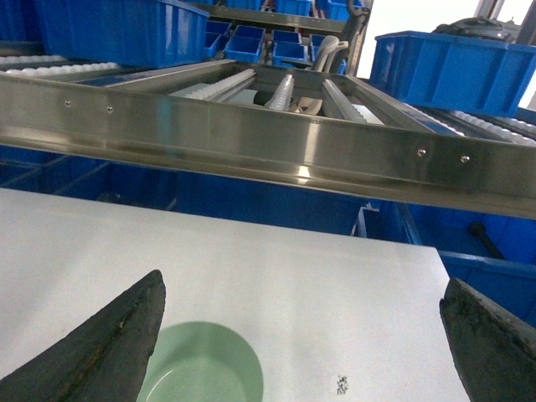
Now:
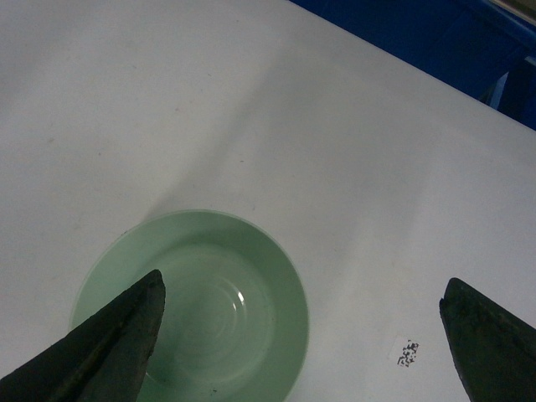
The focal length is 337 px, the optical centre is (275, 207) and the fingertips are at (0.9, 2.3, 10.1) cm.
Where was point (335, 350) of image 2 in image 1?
[293, 399]
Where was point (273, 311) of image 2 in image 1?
[242, 386]
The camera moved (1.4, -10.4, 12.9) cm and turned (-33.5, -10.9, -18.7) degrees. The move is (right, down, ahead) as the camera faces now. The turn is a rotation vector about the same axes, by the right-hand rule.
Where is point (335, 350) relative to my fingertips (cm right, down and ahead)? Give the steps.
Same point in image 1: (293, 399)
Lens distortion: small
Corrected for the turn = (293, 399) rotated by (33.5, 10.9, 18.7) degrees = (327, 194)
Parallax in y = 194 - 350 = -156 px
Pixels from centre = 194 - 207 = -13 px
Depth = (focal length * move down - pixels from centre * move ahead) / parallax = (337 * (-10.4) - (-13) * 12.9) / (-156) = (-3504.8 - (-167.7)) / (-156) = -3337.1 / (-156) = 21.4 cm
Right of the camera = (x - centre x) * depth / focal length = (335 - 275) * 21.4 / 337 = 3.8 cm
Down from the camera = (y - centre y) * depth / focal length = (350 - 207) * 21.4 / 337 = 9.1 cm
From the fingertips = (right, down, depth) - fingertips = (3.8, 9.1, 21.4) - (0.9, 2.3, 10.1) = (2.9, 6.8, 11.3) cm
Would closing now pinch that exact spot? no
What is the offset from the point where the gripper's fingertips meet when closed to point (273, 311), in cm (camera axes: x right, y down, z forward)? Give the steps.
Same point in image 1: (242, 386)
Lens distortion: small
Corrected for the turn = (242, 386) rotated by (33.5, 10.9, 18.7) degrees = (288, 169)
Parallax in y = 169 - 311 = -142 px
Pixels from centre = 169 - 207 = -38 px
Depth = (focal length * move down - pixels from centre * move ahead) / parallax = (337 * (-10.4) - (-38) * 12.9) / (-142) = (-3504.8 - (-490.2)) / (-142) = -3014.6 / (-142) = 21.2 cm
Right of the camera = (x - centre x) * depth / focal length = (273 - 275) * 21.2 / 337 = -0.1 cm
Down from the camera = (y - centre y) * depth / focal length = (311 - 207) * 21.2 / 337 = 6.5 cm
From the fingertips = (right, down, depth) - fingertips = (-0.1, 6.5, 21.2) - (0.9, 2.3, 10.1) = (-1.0, 4.2, 11.1) cm
Would closing now pinch that exact spot? no
